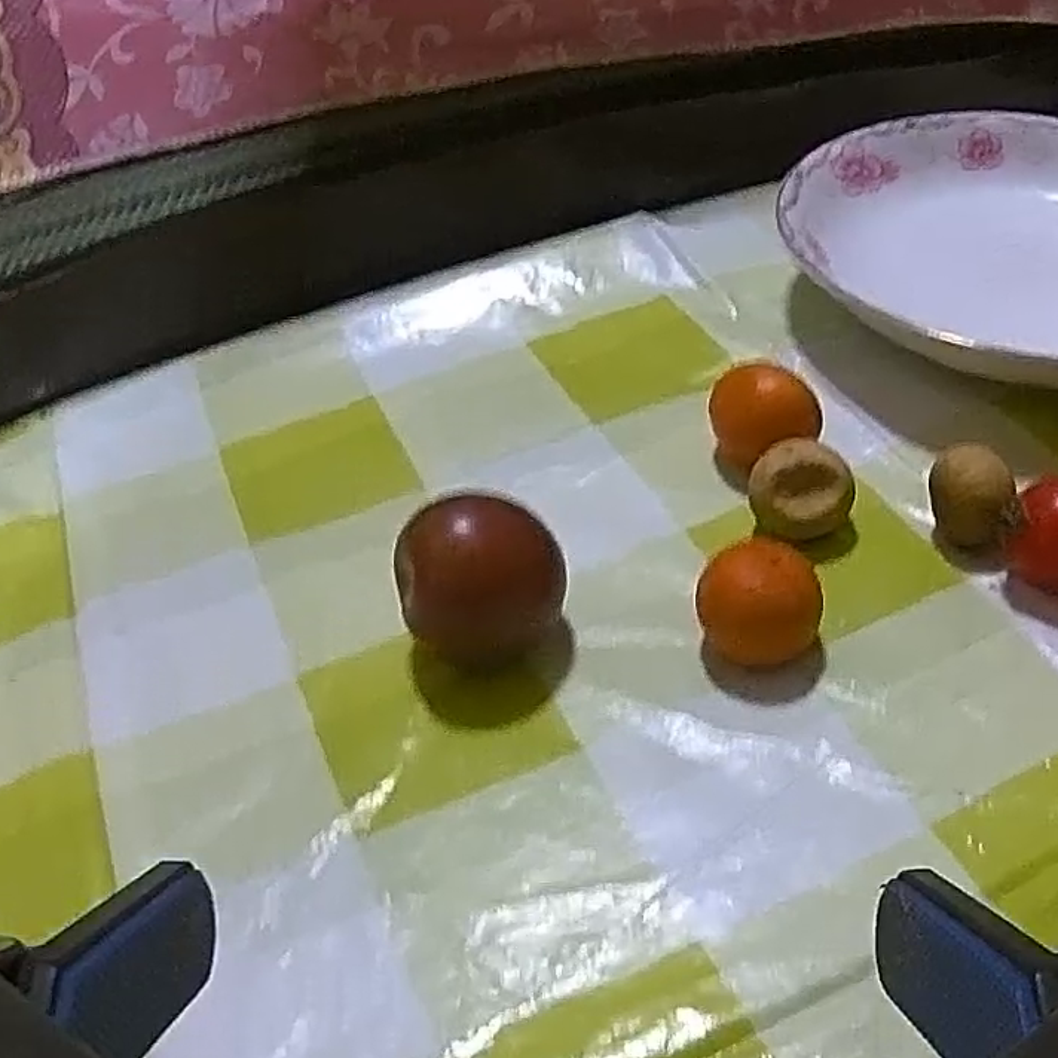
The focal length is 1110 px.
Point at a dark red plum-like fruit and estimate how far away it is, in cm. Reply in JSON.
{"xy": [482, 580], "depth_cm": 25.5}
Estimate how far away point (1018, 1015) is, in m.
0.097
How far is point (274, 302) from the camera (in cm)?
40.4
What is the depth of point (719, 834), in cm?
23.1
